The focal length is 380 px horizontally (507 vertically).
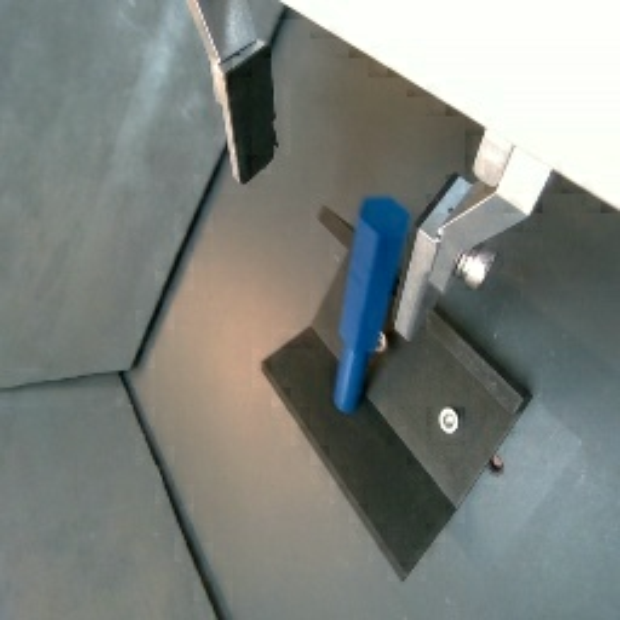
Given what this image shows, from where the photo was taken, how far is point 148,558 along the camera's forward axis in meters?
0.30

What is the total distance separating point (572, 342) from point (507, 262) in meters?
0.04

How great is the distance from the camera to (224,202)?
1.073 feet

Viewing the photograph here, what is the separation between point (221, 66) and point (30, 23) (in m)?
0.27

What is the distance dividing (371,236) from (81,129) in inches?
11.41

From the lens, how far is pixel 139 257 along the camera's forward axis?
345 millimetres

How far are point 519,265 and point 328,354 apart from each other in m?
0.12

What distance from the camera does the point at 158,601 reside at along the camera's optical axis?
0.934 ft

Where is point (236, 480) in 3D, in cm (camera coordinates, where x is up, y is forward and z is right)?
(-9.9, 29.1, -5.2)

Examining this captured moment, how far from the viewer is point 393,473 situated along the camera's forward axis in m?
0.20

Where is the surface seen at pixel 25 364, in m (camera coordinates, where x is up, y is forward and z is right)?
(-0.041, 0.370, -0.275)

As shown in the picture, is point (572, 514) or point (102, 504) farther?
point (102, 504)

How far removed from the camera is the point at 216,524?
298 millimetres

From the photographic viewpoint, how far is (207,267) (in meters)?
0.33

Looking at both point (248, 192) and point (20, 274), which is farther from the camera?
point (20, 274)

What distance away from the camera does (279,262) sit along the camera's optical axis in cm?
28.6

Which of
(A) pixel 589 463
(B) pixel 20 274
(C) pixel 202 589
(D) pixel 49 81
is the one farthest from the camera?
(B) pixel 20 274

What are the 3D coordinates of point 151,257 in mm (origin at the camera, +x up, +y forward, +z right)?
(36, 345, -139)

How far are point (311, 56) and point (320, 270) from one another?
12.6 centimetres

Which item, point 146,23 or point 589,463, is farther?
point 146,23

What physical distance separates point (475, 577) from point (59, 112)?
1.287ft

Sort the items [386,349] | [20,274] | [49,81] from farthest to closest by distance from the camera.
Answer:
[20,274], [49,81], [386,349]

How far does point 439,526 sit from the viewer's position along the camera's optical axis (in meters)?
0.19
